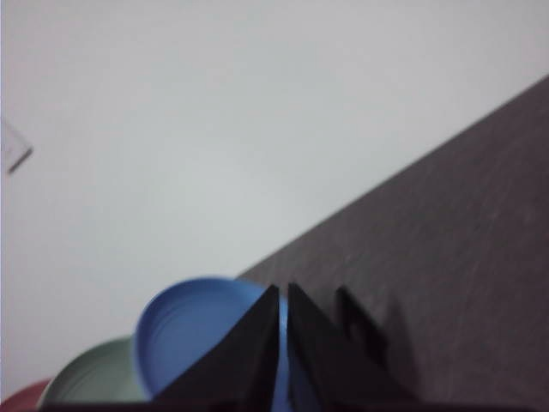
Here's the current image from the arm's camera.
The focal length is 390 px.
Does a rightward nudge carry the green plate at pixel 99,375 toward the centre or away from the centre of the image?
Toward the centre.

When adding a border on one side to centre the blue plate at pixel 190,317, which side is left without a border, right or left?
Right.

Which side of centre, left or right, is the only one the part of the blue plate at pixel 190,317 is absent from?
Right.

